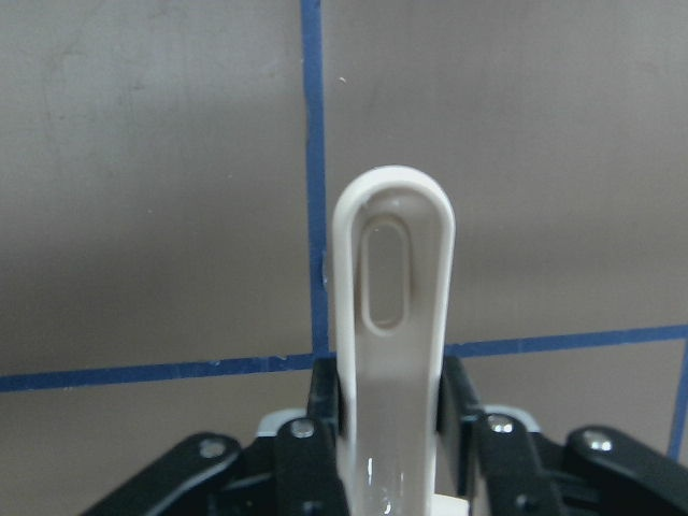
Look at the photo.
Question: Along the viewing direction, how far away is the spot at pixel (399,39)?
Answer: Approximately 0.256m.

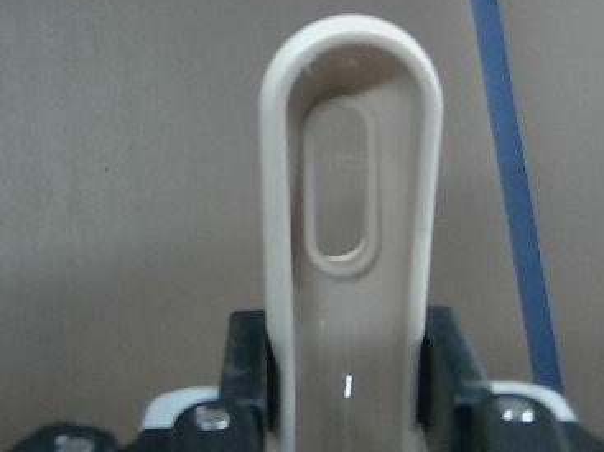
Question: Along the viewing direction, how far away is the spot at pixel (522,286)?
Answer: Approximately 0.267m.

